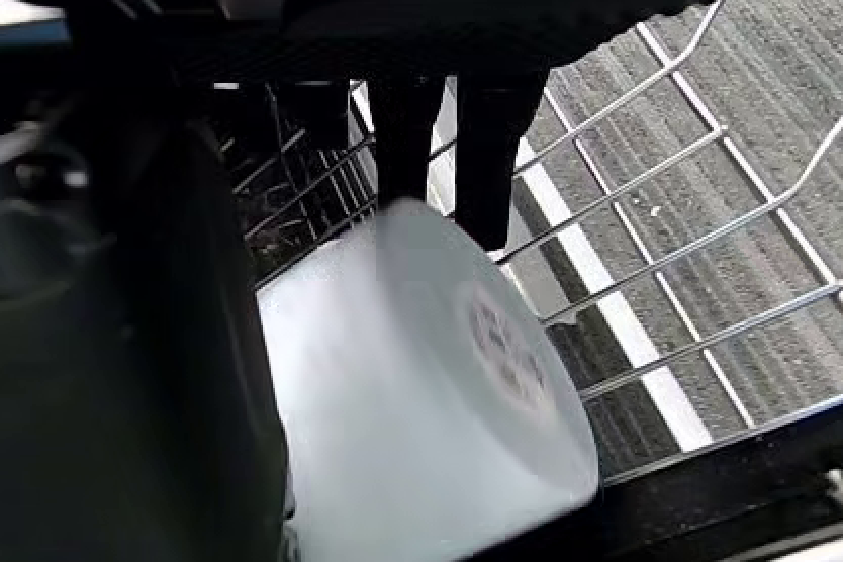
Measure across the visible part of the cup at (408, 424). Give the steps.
Actual span ≈ 5.4 cm
Opposite edges: (327, 243), (468, 556)
Span in the image = √((468 − 327)² + (556 − 243)²) = 343 px
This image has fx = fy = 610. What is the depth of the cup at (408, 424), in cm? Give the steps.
Depth = focal length × actual span ÷ span in the image = 610 × 5.4 ÷ 343 = 9.6 cm
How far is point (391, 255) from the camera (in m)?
0.094
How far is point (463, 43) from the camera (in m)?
0.065
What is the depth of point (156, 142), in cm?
5.1
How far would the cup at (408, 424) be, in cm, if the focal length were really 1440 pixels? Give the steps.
Depth = focal length × actual span ÷ span in the image = 1440 × 5.4 ÷ 343 = 22.7 cm
